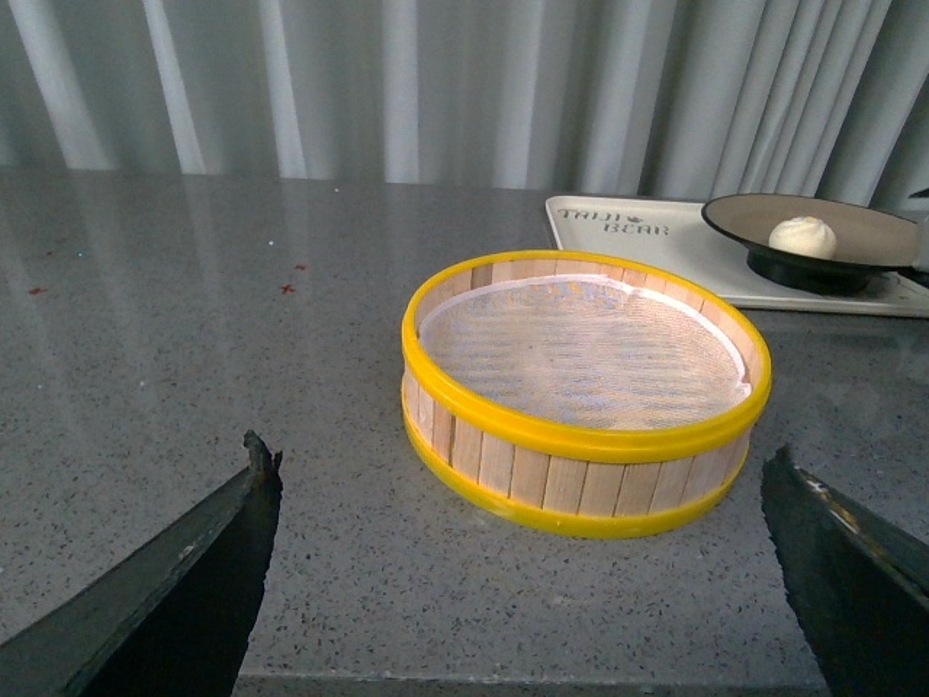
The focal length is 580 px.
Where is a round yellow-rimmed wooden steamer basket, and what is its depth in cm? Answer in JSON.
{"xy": [549, 475], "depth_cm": 28.0}
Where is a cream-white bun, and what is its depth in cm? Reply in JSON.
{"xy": [804, 235], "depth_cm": 54.0}
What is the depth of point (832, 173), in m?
0.802
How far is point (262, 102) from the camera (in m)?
0.759
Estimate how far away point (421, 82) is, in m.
0.721
